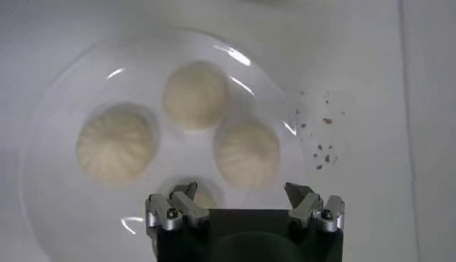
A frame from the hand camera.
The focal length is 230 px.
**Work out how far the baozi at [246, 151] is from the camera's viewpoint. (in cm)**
31.3cm

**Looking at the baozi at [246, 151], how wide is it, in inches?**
3.5in

